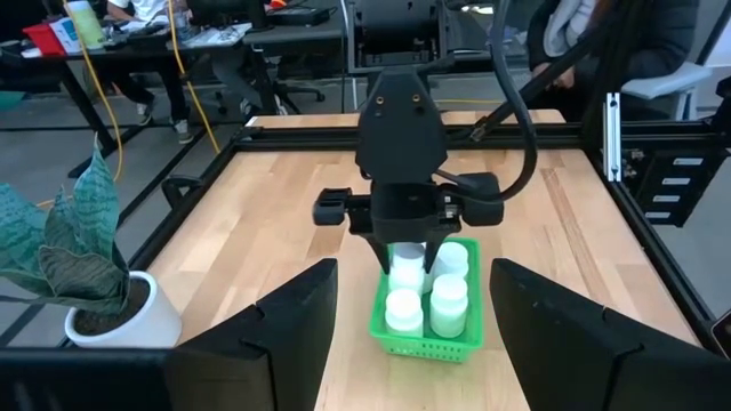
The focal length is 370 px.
gripper opening for the bottle at (404, 313): 3.7 cm.
